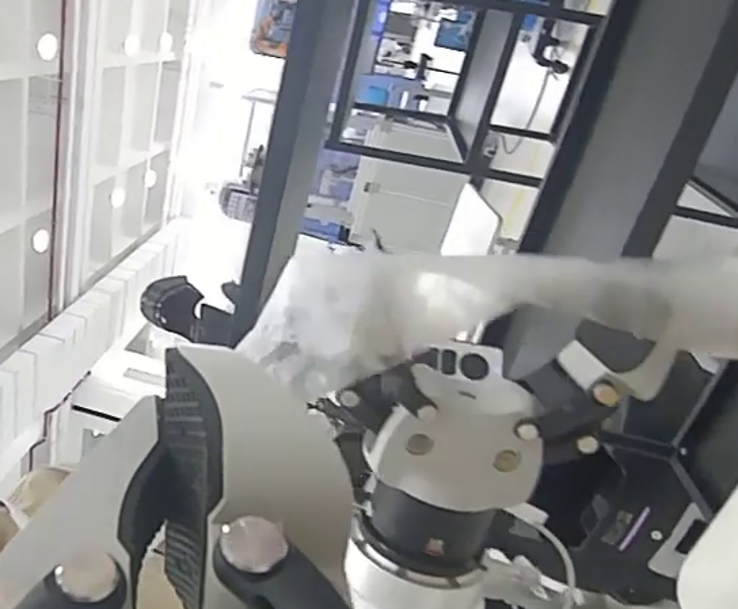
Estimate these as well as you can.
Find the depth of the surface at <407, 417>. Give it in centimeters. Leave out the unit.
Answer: 30.7
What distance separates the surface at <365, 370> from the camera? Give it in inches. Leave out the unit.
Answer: 12.1
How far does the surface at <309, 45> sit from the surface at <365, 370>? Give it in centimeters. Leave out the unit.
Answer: 41.7
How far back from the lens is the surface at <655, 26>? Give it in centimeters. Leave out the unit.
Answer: 81.3
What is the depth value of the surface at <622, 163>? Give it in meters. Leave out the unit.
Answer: 0.771
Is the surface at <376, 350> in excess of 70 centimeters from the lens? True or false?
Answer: false
